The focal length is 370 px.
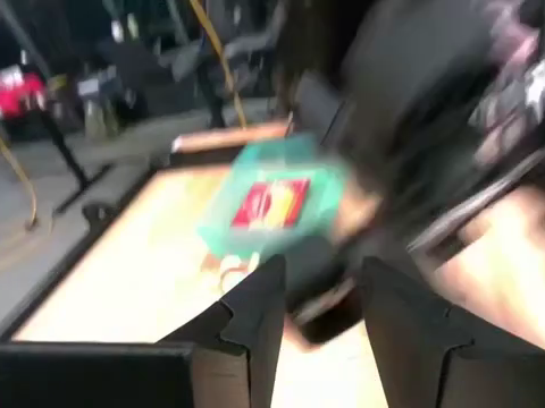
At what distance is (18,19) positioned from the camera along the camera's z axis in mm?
3484

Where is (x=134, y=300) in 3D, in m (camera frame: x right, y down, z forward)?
(-0.197, 0.139, 0.531)

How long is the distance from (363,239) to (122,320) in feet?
1.480

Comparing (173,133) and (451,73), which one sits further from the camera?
(173,133)

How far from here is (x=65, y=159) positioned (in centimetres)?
309.7

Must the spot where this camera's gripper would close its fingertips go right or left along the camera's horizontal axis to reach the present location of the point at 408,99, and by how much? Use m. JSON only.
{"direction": "right", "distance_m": 0.039}

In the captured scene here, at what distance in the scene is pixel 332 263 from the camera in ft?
0.490

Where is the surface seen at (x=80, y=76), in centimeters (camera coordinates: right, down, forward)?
(-137.1, -91.1, 267.1)

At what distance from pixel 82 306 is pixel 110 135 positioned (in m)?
3.894

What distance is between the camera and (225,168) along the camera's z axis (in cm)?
80.3

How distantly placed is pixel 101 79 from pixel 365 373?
8.351ft

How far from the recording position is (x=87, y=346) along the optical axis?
3.6cm

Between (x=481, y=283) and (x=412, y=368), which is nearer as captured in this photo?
(x=412, y=368)

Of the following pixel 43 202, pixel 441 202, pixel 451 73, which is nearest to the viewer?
pixel 451 73

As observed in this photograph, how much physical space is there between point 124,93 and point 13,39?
2.077 metres

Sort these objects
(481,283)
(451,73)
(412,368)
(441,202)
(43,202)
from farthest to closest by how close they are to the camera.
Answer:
1. (43,202)
2. (481,283)
3. (441,202)
4. (451,73)
5. (412,368)

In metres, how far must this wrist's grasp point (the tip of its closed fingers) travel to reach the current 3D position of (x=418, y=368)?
0.045

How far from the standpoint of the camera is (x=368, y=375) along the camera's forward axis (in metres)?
0.352

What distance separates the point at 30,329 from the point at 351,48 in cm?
59.1

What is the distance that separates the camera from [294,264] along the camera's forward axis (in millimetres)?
153

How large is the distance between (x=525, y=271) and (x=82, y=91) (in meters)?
2.623

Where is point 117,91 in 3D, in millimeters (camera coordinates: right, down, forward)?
(-991, -724, 2395)

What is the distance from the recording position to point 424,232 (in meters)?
0.168

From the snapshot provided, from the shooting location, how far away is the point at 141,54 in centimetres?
229.6

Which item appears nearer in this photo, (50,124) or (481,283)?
(481,283)

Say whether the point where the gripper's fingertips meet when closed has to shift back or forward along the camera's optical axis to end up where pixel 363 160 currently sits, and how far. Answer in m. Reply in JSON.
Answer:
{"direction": "forward", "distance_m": 0.081}

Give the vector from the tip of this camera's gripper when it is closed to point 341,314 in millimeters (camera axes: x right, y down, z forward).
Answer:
(17, 30, 56)
